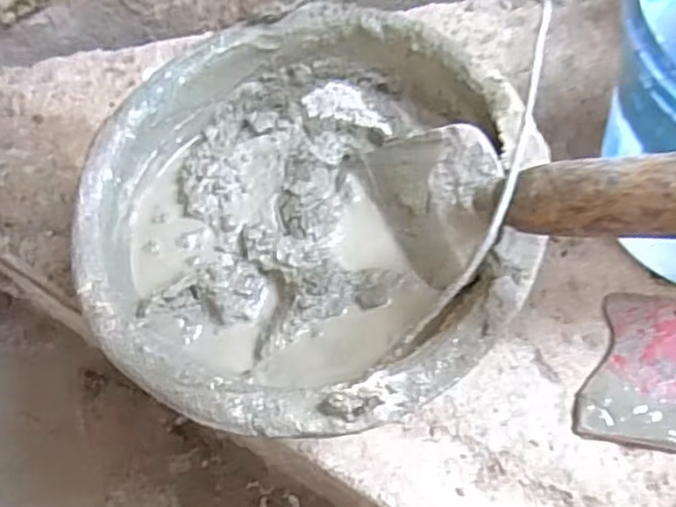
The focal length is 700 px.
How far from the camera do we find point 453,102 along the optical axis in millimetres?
418

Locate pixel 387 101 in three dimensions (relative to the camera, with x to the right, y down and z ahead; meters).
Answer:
(0.031, -0.096, 0.440)

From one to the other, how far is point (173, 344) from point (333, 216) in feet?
0.384

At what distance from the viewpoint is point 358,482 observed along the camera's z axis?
0.469m

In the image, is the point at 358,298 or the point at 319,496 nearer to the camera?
the point at 358,298

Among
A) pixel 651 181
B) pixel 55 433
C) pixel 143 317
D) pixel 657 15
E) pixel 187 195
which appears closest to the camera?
pixel 651 181

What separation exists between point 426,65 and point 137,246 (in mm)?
201

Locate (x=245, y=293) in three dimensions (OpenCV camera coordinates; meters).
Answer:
(-0.052, 0.022, 0.396)

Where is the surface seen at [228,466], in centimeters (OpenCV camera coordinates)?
(-10.9, 21.2, 70.3)

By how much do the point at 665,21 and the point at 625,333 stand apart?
0.220 m

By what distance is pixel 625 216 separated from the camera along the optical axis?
257mm

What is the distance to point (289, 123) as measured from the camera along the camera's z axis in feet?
1.424

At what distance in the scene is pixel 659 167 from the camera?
247mm

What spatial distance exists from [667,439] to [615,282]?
116 millimetres

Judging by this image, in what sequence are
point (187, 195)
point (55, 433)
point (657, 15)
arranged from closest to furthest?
point (187, 195), point (657, 15), point (55, 433)

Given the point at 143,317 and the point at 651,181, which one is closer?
the point at 651,181

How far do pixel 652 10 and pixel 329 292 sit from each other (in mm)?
294

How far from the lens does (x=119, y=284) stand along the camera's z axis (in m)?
0.380

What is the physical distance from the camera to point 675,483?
0.443 m

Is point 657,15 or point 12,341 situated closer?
point 657,15

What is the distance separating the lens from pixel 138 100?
1.360 feet

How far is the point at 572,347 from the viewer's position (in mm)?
491

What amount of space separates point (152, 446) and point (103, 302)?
0.397m
